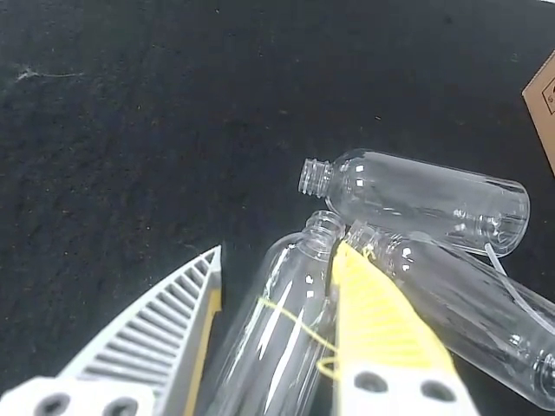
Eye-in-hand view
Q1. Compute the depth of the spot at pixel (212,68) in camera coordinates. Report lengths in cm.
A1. It's roughly 28 cm from the lens.

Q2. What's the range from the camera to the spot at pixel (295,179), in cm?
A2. That's 23 cm.

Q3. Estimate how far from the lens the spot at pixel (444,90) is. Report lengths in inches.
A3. I'd estimate 12 in.

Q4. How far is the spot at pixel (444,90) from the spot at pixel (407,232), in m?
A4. Roughly 0.17 m.

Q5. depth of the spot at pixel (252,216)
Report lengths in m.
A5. Looks like 0.22 m.

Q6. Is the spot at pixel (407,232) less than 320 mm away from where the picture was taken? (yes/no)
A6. Yes.

